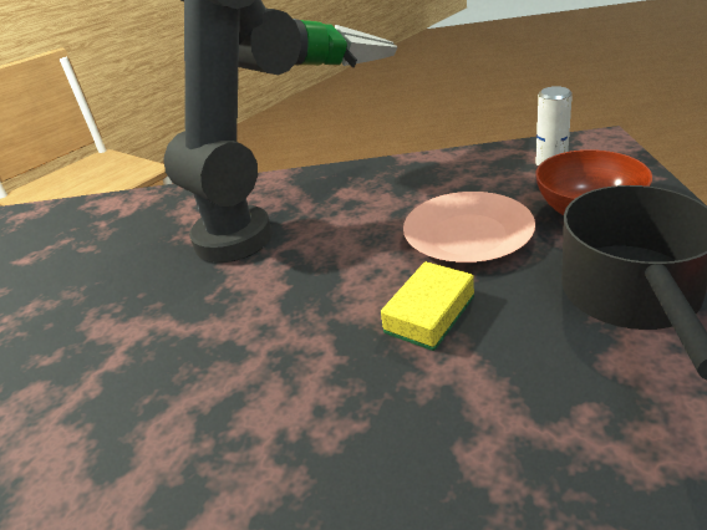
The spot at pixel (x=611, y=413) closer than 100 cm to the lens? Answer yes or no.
Yes.
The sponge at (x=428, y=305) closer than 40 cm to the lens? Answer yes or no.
No.
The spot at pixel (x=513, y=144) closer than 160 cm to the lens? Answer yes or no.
Yes.
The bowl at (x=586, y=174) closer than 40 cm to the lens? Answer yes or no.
No.
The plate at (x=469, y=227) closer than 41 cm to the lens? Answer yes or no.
No.
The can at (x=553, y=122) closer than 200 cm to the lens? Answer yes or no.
Yes.
